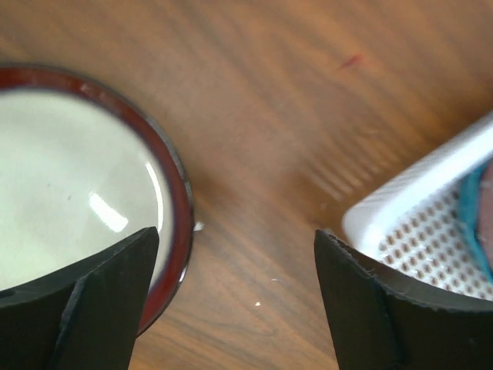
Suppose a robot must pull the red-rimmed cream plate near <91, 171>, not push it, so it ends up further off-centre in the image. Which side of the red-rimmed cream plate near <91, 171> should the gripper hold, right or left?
Left
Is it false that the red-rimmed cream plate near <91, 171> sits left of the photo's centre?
No
